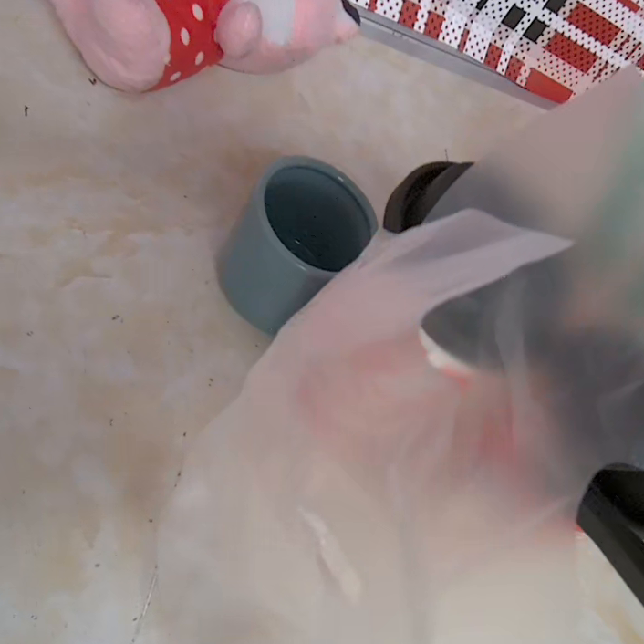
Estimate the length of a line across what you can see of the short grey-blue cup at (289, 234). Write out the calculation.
True size ≈ 9.6 cm
Edges: (225, 293), (349, 179)
Apparent size = √((349 − 225)² + (293 − 179)²) = 168 px
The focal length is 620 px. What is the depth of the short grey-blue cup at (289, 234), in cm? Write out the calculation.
Depth = focal length × true size / apparent size = 620 × 9.6 / 168 = 35.4 cm
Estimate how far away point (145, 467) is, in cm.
31.2
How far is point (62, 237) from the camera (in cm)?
33.2
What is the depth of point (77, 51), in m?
0.378
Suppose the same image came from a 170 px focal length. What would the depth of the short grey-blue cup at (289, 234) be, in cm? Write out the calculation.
Depth = focal length × true size / apparent size = 170 × 9.6 / 168 = 9.7 cm
